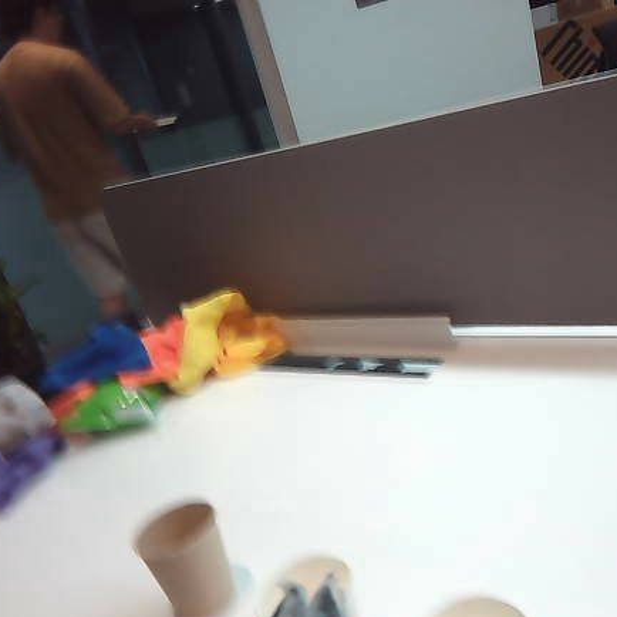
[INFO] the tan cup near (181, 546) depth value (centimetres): 61
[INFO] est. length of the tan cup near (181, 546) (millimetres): 103
